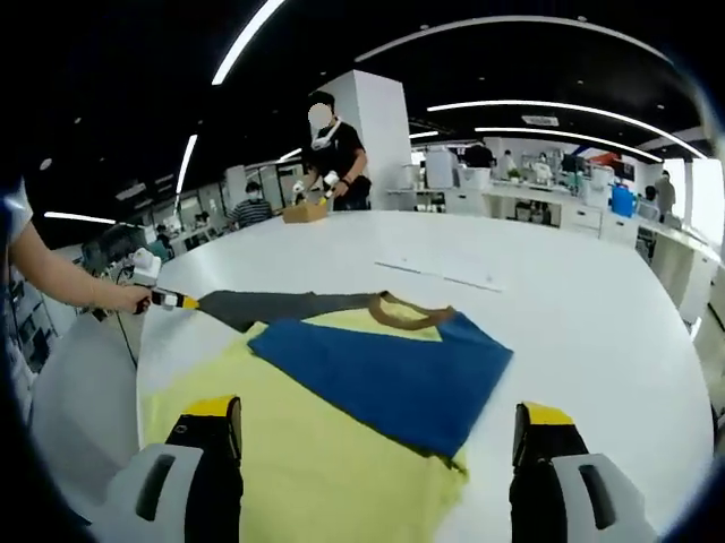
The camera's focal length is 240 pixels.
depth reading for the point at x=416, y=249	0.61m
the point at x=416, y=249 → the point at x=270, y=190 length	5.89m
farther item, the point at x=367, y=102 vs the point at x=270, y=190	the point at x=270, y=190
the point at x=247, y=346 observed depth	0.32m
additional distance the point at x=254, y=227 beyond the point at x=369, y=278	1.08m
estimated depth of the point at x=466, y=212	2.12m
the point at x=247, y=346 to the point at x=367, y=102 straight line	3.11m
